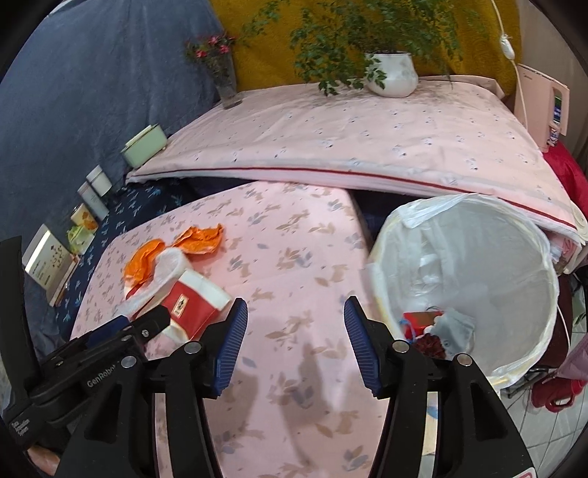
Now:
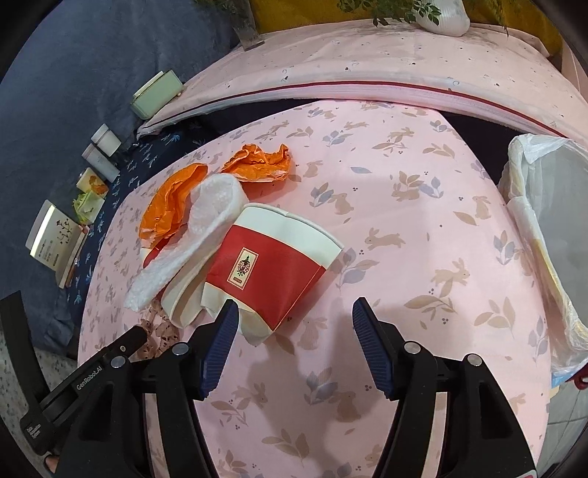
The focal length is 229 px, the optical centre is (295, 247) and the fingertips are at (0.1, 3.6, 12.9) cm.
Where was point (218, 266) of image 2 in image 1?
[168, 303]
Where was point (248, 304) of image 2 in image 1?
[182, 327]
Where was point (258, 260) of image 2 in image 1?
[187, 302]
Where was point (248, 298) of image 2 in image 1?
[181, 323]
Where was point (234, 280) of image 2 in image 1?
[175, 312]
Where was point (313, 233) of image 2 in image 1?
[214, 291]
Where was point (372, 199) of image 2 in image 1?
[263, 267]
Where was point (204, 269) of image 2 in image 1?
[161, 304]
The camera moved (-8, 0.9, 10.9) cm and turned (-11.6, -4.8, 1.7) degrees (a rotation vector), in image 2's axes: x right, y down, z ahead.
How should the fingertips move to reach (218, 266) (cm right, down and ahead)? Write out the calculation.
In image 1: (168, 303)
Lens distortion: too large to triangulate
Depth by eye ≈ 15.4 cm
Right of the camera ≈ -5.4 cm
Down from the camera ≈ 1.3 cm
From the fingertips = (right, down, depth) - fingertips = (-5.4, 1.3, 15.4) - (0.1, 3.6, 12.9) = (-5.5, -2.3, 2.5) cm
Between the fingers? no
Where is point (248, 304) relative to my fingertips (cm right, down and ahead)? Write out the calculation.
In image 1: (182, 327)
Lens distortion: too large to triangulate
Depth by eye ≈ 14.0 cm
Right of the camera ≈ -3.0 cm
Down from the camera ≈ 3.6 cm
From the fingertips = (right, down, depth) - fingertips = (-3.0, 3.6, 14.0) - (0.1, 3.6, 12.9) = (-3.1, 0.0, 1.1) cm
Between the fingers? maybe
